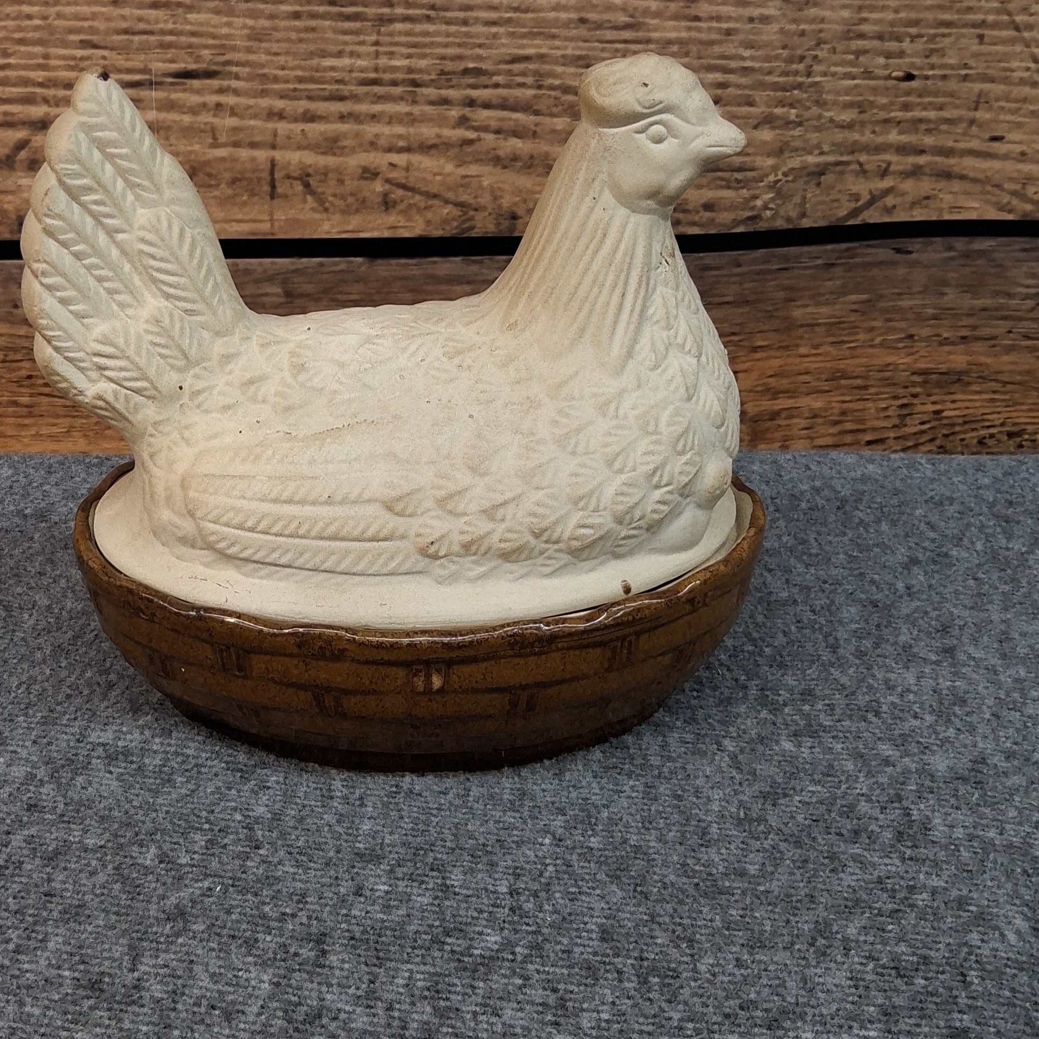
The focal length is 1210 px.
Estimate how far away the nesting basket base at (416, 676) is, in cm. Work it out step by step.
Edge pixels: (74, 553), (750, 578)
True size: about 22.3 cm
Size in the image = sqrt((750 - 74)^2 + (578 - 553)^2) = 676 px
Depth = focal length * true size / size in the image = 1210 * 22.3 / 676 = 39.9 cm
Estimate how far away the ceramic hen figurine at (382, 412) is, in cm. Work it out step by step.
Edge pixels: (37, 347), (727, 351)
True size: about 20.2 cm
Size in the image = sqrt((727 - 37)^2 + (351 - 347)^2) = 690 px
Depth = focal length * true size / size in the image = 1210 * 20.2 / 690 = 35.4 cm
